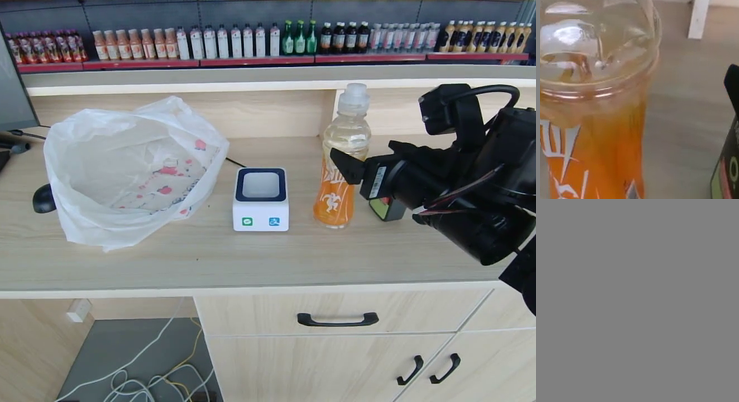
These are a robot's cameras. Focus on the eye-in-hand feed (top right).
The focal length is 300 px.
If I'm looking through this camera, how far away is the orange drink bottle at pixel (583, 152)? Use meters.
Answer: 0.147 meters
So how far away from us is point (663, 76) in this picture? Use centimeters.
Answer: 35.0 centimeters
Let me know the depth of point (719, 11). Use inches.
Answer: 17.9 inches
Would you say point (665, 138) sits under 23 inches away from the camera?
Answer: yep
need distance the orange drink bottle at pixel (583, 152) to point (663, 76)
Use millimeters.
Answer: 216 millimeters
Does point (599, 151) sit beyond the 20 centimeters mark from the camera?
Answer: nope
